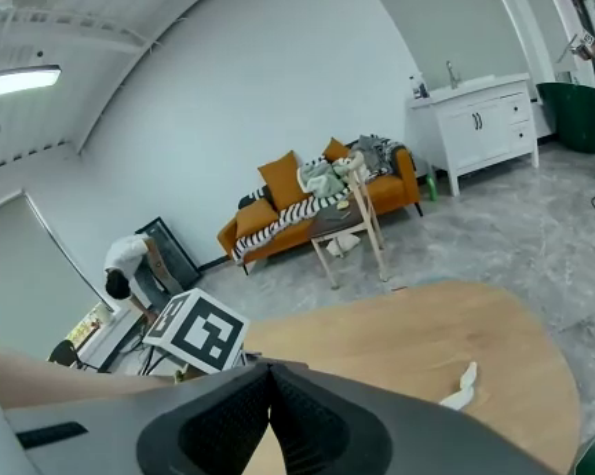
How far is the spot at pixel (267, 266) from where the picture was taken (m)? Roughly 2.045 meters
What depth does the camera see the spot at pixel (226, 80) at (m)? Roughly 1.756 meters
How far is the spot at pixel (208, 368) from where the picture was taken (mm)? Roughly 141 millimeters
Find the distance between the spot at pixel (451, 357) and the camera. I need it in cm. Roughly 29.9 centimeters
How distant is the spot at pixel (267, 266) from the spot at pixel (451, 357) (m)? Roughly 1.842 meters
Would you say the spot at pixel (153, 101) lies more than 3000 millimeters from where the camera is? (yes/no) No
